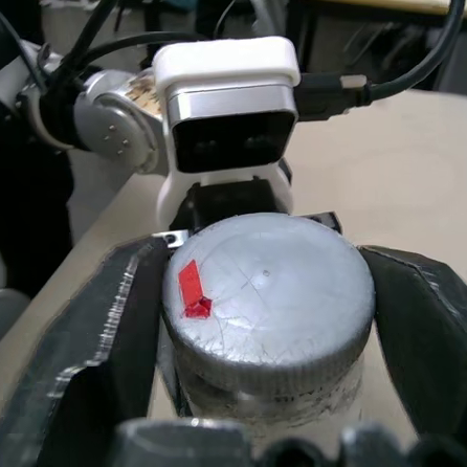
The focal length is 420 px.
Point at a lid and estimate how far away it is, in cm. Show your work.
Pixel: (264, 299)
Endpoints: (163, 304), (374, 304)
Apparent span = 374 - 163 = 211 px
Real span ≈ 4.5 cm
Distance = focal length · real span / apparent span = 420 · 4.5 / 211 = 9.0 cm
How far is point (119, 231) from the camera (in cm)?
33.2
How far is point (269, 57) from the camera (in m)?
0.127
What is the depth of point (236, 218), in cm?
11.0
